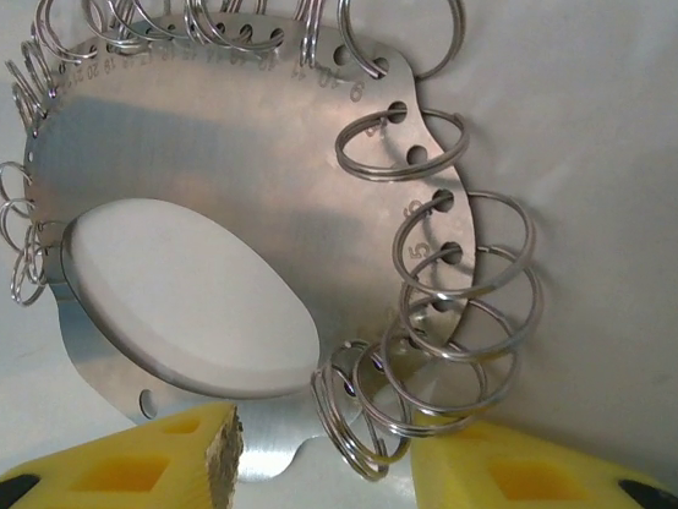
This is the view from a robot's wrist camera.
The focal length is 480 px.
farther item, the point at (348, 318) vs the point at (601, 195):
The point at (348, 318).
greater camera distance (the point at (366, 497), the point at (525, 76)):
The point at (366, 497).
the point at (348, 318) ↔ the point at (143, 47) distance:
10.3 cm.
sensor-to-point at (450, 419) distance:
8.4 cm.
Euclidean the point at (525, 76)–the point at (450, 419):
5.9 cm.
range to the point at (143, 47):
13.9 cm.
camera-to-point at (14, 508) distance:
5.6 cm.
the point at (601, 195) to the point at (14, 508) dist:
9.1 cm.
